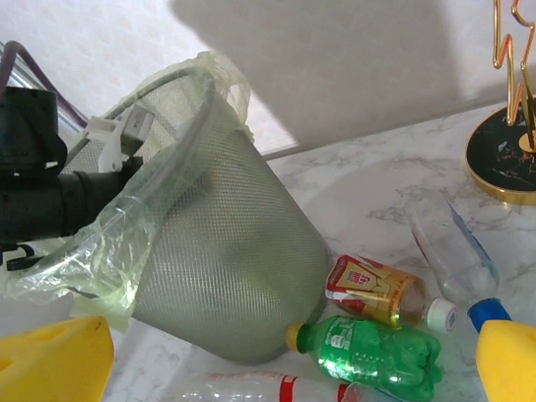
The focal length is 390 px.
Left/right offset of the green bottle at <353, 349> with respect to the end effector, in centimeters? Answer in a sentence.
Laterally, the green bottle at <353, 349> lies away from the gripper tips by 5.4 centimeters to the right.

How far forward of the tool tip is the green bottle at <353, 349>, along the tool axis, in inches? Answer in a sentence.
The axial distance from the jaws to the green bottle at <353, 349> is 7.8 inches.

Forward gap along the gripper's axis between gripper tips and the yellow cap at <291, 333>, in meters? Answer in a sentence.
The forward offset of the yellow cap at <291, 333> from the gripper's fingertips along the tool axis is 0.251 meters.

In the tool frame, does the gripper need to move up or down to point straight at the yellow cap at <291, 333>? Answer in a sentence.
For pointing at the yellow cap at <291, 333>, the required vertical shift in gripper coordinates is down.

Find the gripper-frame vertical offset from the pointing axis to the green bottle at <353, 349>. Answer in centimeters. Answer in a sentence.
The TCP, moving up or down in the gripper frame to center on the green bottle at <353, 349>, needs to go 21.4 centimeters down.

